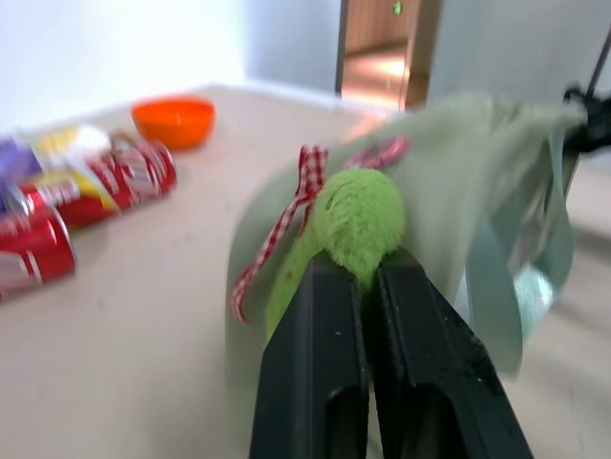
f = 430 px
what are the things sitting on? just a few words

a plain, light-colored tabletop

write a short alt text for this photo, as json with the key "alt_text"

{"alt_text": "a dark gripper holding a fuzzy green item with a red and white checkered ribbon by a pale green bag, with red cans and an orange bowl nearby"}

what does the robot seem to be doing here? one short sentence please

it seems to be putting a fuzzy green item into a pale green bag, or taking it out.

Determine the distance from the spot at (x=29, y=231) to the spot at (x=355, y=218).

11.7 in

Between the spot at (x=355, y=218) and the spot at (x=1, y=208), which is at greater depth?

the spot at (x=1, y=208)

